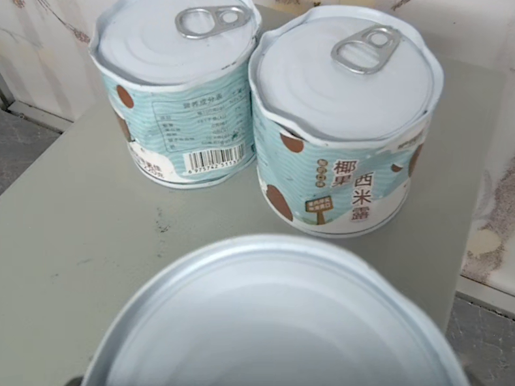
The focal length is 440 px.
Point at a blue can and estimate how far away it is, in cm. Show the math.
Location: (344, 115)
Edge pixels: (252, 92), (421, 147)
Apparent size = sqrt((421 - 252)^2 + (147 - 92)^2) = 178 px
True size: about 6.7 cm
Depth = focal length * true size / apparent size = 440 * 6.7 / 178 = 16.6 cm
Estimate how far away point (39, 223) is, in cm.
20.9
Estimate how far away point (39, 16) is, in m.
0.611
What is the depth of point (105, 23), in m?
0.199
